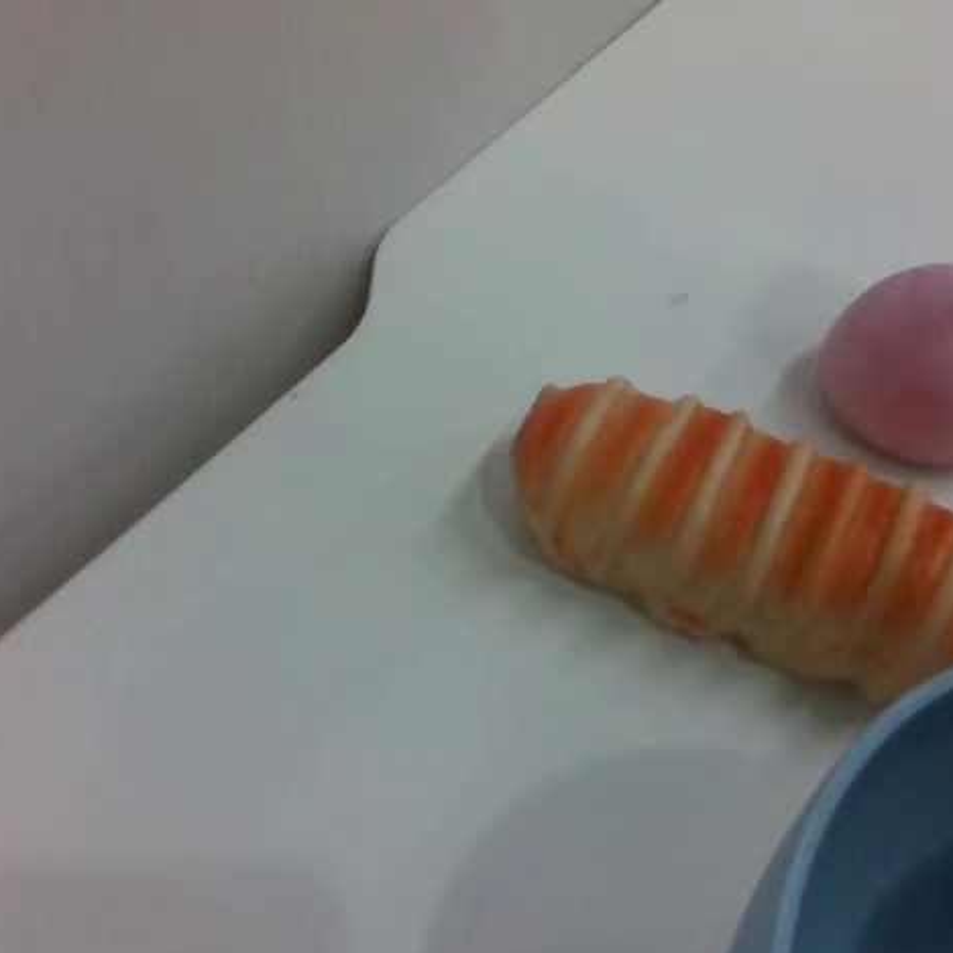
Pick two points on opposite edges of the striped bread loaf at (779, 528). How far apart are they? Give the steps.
True span ≈ 5.6 cm
Edge pixels: (734, 642), (812, 449)
Span in pixels = √((812 - 734)² + (642 - 449)²) = 208 px
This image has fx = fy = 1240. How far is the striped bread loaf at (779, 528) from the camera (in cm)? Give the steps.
Depth = focal length · true span / span in pixels = 1240 · 5.6 / 208 = 33.4 cm
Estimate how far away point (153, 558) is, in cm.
35.5
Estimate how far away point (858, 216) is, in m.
0.461
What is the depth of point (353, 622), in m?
0.344
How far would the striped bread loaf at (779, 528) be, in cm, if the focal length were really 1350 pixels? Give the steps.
Depth = focal length · true span / span in pixels = 1350 · 5.6 / 208 = 36.3 cm
